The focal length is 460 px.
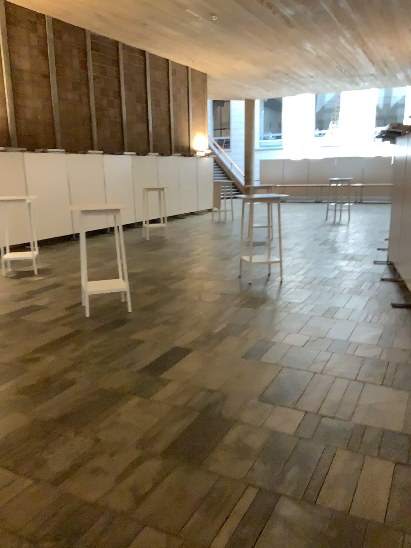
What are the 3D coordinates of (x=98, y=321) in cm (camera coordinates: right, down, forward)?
(-110, 55, 474)

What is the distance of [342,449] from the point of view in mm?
2574

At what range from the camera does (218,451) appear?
8.42 ft

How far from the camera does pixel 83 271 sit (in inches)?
196

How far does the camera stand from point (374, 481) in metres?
2.32

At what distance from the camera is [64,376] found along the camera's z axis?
350 cm

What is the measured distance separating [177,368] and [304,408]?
1.08 metres

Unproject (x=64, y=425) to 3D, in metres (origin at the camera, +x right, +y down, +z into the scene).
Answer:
(-0.87, 0.97, 2.82)

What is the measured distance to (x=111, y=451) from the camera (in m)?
2.57

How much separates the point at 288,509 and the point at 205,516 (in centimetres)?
39

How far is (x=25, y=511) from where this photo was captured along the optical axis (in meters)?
2.13

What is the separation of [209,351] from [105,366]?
2.95 feet

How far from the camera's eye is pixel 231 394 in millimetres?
3227

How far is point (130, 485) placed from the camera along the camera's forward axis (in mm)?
2295

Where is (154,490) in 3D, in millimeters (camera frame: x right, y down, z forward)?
(-249, 1098, 2262)

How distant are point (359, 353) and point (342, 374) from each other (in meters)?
0.49

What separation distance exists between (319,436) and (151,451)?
98 cm
